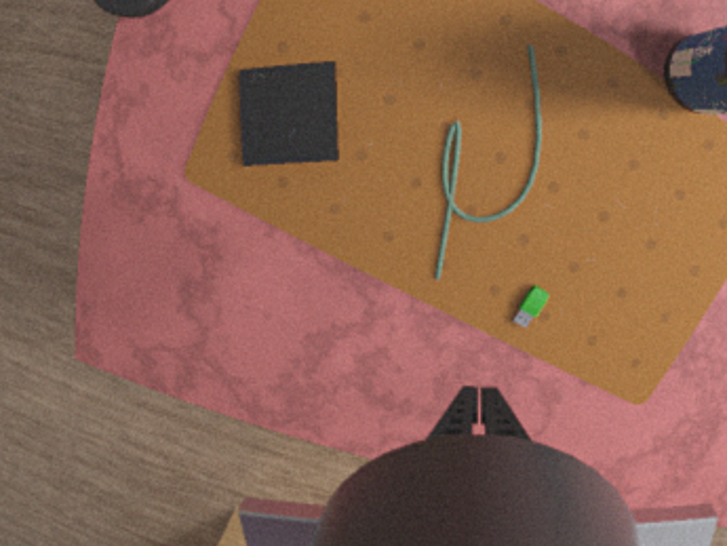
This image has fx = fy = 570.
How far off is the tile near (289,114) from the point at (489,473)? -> 38.1 cm
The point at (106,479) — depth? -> 156.9 cm
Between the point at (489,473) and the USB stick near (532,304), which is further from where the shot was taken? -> the USB stick near (532,304)
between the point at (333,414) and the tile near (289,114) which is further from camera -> the point at (333,414)
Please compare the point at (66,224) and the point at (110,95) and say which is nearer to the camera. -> the point at (110,95)
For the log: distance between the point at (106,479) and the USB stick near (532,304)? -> 158.7 cm
